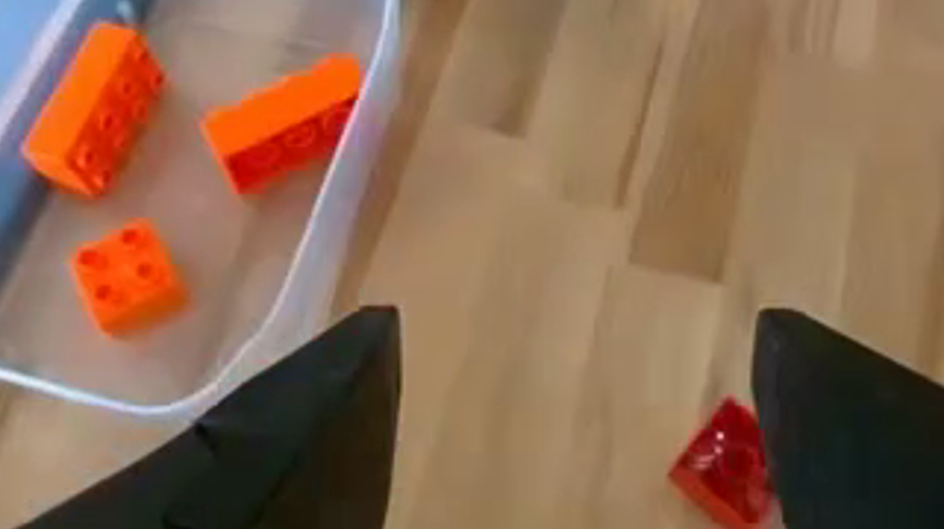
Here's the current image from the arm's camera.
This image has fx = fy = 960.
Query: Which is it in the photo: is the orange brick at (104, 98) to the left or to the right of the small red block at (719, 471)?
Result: left
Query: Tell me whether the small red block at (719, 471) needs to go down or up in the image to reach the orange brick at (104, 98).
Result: up
